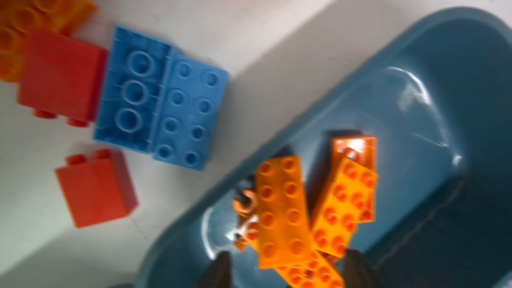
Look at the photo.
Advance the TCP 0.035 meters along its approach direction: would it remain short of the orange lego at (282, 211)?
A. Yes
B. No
A. Yes
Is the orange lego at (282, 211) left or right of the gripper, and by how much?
0.004 meters left
